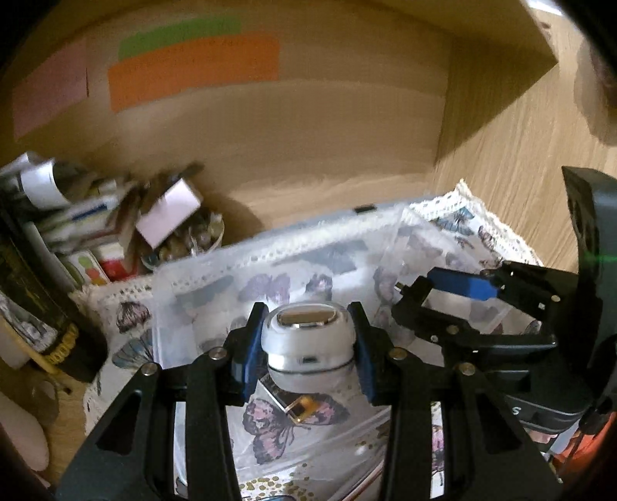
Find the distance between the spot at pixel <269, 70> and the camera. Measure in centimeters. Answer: I'd say 21.9 centimetres.
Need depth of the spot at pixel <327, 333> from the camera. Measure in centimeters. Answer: It's about 9.2 centimetres away.
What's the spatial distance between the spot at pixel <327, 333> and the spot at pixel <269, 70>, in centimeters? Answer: That's roughly 28.2 centimetres.
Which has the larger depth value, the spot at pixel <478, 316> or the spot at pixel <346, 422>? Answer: The spot at pixel <478, 316> is deeper.
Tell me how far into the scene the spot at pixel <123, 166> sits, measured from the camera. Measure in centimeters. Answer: Roughly 21.0 centimetres from the viewpoint.
